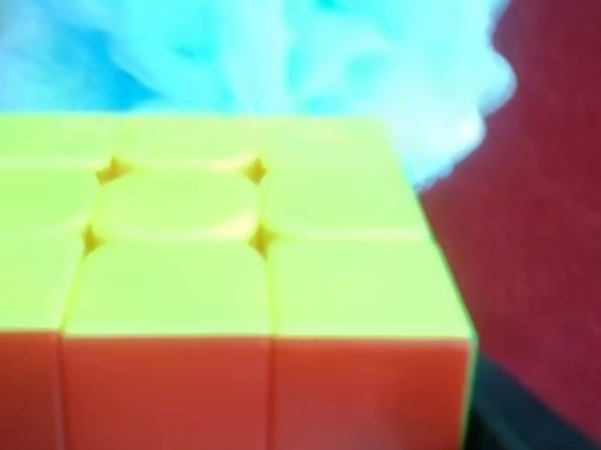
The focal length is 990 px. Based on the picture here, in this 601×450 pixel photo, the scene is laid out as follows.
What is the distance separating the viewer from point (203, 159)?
0.13 meters

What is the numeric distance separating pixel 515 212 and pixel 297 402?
0.24m

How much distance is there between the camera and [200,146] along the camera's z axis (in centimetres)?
13.1

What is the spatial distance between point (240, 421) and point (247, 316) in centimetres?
1.0

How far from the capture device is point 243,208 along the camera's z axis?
11.5 cm

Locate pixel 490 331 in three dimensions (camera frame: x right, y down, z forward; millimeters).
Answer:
(62, 34, 327)

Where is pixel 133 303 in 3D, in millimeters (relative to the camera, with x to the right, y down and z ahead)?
(-16, 8, 95)

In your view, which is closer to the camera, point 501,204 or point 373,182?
point 373,182

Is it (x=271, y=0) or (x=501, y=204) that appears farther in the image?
(x=501, y=204)

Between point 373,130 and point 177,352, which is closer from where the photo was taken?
point 177,352

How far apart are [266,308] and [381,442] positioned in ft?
0.06

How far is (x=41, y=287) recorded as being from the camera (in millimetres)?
96

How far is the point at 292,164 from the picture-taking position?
0.416 ft

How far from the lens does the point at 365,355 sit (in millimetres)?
94

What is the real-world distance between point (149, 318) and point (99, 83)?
0.456 feet

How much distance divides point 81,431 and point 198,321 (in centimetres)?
1.6

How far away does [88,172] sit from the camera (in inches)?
4.78

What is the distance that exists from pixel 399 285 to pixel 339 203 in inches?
0.75

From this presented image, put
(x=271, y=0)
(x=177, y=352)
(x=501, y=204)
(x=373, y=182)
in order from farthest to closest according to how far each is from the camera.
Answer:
1. (x=501, y=204)
2. (x=271, y=0)
3. (x=373, y=182)
4. (x=177, y=352)

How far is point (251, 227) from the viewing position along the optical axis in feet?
0.37

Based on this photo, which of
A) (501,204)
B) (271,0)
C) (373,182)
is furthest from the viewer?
(501,204)

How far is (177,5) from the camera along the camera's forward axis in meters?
0.21

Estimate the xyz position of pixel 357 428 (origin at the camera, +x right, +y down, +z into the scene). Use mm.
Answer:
(5, 20, 97)
